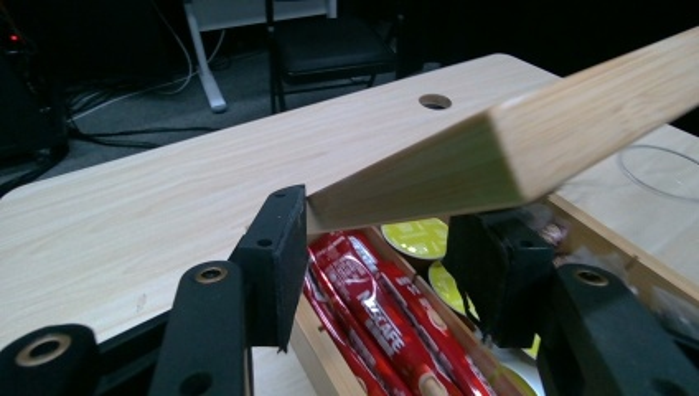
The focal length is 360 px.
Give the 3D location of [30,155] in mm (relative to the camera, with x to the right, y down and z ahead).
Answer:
(-1250, -166, 1390)

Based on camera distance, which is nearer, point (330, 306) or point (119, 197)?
point (330, 306)

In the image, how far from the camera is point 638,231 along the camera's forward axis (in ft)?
1.190

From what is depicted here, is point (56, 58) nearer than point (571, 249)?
No

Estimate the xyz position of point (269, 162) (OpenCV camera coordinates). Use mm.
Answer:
(-97, -43, 433)

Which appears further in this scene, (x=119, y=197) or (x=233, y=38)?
(x=233, y=38)

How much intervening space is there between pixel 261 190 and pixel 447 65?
1.616m

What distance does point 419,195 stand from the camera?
7.5 centimetres

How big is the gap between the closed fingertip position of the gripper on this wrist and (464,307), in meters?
0.135

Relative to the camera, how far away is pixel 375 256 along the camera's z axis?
24.2cm

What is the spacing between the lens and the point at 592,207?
1.269ft

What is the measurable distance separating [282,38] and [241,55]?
3.595 feet

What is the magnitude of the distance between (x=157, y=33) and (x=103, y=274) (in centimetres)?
154.0

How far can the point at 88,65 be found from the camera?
1677mm

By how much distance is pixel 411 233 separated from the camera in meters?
0.256

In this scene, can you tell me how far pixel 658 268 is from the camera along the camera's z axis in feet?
0.781

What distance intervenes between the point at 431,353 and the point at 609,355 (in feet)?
0.528

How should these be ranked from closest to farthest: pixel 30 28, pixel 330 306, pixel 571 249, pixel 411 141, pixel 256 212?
pixel 330 306 < pixel 571 249 < pixel 256 212 < pixel 411 141 < pixel 30 28

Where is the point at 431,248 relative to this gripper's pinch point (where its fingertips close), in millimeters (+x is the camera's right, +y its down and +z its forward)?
(46, 27, 132)

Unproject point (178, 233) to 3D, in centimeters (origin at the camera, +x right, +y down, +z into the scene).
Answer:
(-16.7, 3.4, 34.9)

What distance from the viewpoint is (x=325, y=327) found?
0.215 metres

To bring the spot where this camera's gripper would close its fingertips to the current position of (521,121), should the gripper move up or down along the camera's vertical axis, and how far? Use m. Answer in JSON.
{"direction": "up", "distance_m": 0.019}

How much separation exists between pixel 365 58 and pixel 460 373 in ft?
3.770

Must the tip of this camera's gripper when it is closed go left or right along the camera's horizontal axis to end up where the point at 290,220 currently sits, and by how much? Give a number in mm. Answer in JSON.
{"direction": "left", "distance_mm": 24}

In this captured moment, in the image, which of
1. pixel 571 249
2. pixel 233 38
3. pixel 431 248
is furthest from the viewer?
pixel 233 38

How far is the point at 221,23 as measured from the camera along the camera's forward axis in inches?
73.25

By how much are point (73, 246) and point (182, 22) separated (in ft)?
6.106
